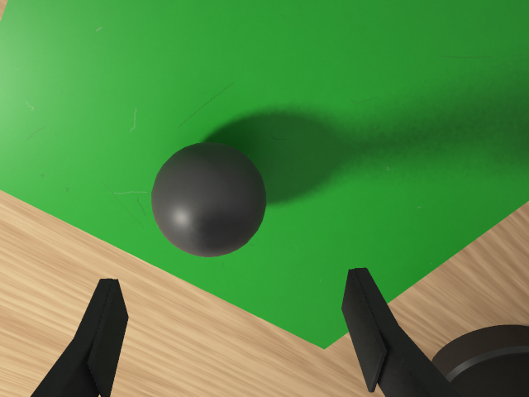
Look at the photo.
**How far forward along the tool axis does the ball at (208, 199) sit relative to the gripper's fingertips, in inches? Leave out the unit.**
1.3

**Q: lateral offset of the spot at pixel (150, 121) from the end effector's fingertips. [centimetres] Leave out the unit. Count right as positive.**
-3.9

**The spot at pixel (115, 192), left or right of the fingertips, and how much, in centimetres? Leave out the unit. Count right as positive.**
-6.4

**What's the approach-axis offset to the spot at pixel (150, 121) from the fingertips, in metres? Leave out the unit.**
0.084

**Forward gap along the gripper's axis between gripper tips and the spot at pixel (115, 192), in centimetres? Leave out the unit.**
8.4

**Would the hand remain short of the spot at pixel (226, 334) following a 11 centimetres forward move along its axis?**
No

